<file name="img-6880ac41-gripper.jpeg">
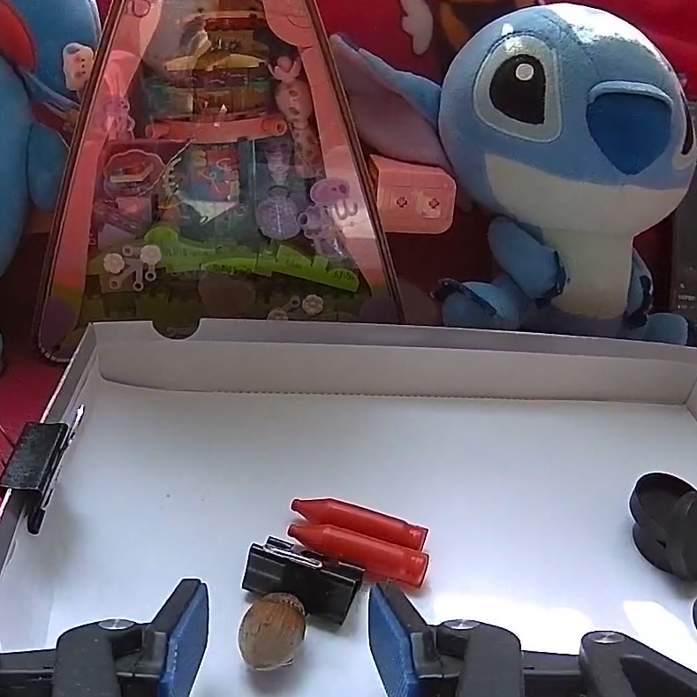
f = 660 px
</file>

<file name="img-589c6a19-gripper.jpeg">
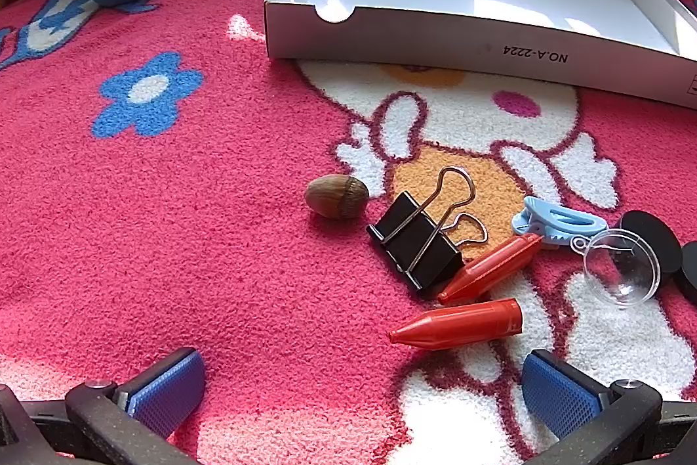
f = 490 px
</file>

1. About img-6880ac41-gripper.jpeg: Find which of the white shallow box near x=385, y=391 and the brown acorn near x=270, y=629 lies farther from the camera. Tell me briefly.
I'd go with the white shallow box.
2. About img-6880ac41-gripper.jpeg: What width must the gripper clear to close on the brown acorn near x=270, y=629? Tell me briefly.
Just about 1.8 cm.
